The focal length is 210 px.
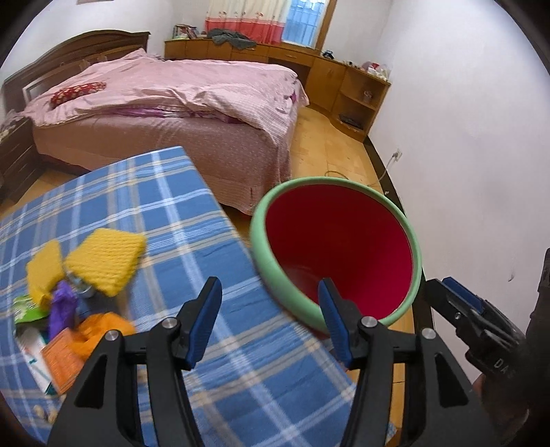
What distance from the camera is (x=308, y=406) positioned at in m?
0.136

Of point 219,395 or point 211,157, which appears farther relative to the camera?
point 211,157

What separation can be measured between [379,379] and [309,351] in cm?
14.5

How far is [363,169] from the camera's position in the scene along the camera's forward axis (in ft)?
5.529

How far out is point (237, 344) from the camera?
0.551ft

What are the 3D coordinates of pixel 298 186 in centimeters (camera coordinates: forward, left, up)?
(31.2, -3.9, 6.2)

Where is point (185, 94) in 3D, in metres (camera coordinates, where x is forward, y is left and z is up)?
(0.644, 0.332, 0.507)

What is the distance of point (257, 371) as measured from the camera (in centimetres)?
15.4

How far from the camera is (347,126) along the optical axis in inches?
83.96

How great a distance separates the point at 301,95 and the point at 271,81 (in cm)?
104.5

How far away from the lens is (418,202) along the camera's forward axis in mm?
1070

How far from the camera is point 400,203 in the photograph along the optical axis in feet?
4.151

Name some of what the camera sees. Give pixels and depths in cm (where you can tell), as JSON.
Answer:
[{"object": "green packet", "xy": [26, 309]}, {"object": "purple wrapper", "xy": [62, 306]}, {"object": "blue plaid cloth", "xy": [165, 193], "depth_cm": 27.1}, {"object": "orange carton", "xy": [64, 361]}, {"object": "orange bag", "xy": [103, 327], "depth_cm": 12.1}]

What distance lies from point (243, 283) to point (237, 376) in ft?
0.312

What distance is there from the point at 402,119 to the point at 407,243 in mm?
1659

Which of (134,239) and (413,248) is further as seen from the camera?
(413,248)

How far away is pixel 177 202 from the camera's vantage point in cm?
26.5

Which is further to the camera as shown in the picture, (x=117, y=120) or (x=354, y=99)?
(x=354, y=99)
